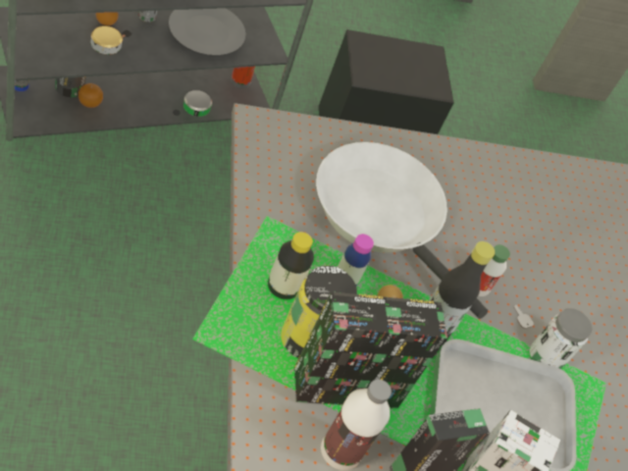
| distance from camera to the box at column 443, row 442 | 129 cm. |
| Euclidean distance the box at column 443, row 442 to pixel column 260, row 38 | 190 cm. |
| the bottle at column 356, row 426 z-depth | 132 cm. |
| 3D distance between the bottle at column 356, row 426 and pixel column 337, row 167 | 58 cm. |
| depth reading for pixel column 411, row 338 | 133 cm. |
